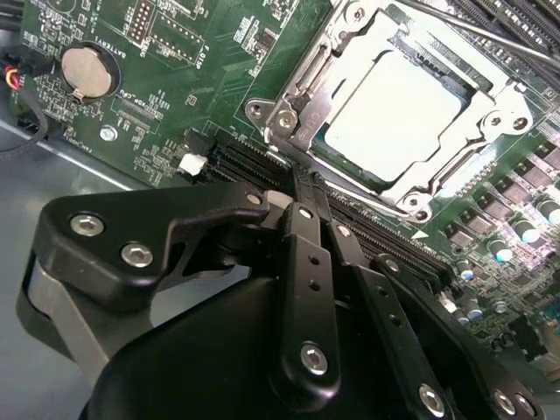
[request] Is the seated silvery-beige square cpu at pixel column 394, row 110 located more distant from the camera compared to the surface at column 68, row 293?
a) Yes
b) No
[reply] a
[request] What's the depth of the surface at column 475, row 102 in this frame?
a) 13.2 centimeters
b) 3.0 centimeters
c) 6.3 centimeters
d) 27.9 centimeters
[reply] a
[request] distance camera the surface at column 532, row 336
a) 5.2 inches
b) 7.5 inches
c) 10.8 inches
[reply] b
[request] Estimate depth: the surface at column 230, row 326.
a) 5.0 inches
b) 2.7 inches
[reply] b
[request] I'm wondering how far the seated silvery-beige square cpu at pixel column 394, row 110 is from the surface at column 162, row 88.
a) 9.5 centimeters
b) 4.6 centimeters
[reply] a
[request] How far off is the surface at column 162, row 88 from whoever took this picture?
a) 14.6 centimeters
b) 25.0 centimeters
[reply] a
